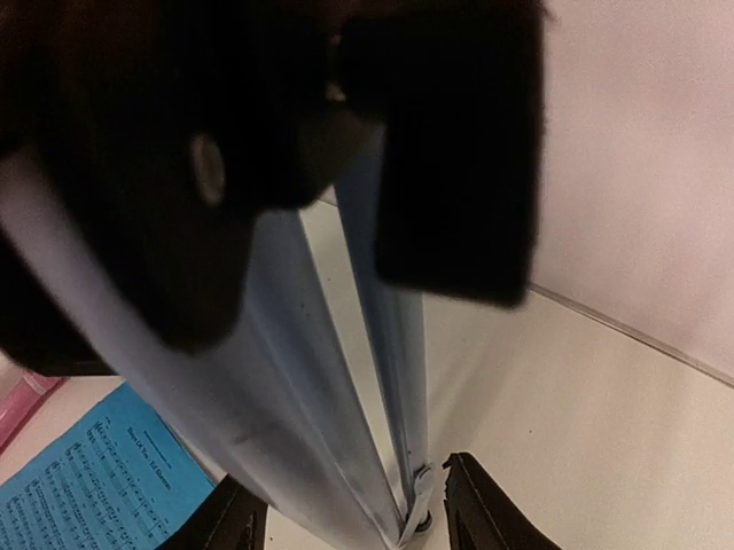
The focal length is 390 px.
Determine whether the spot at (148, 417) is positioned farther from the camera than the spot at (618, 155). Yes or no? Yes
how far the spot at (236, 526) from the spot at (625, 206)
(in cm) Leave out the unit. 39.0
The spot at (692, 289) from the spot at (535, 272), distance (cm)? Leave out the unit. 18.7
Can you measure the spot at (647, 273) to the spot at (618, 155) (cm)? Leave out the unit. 12.9
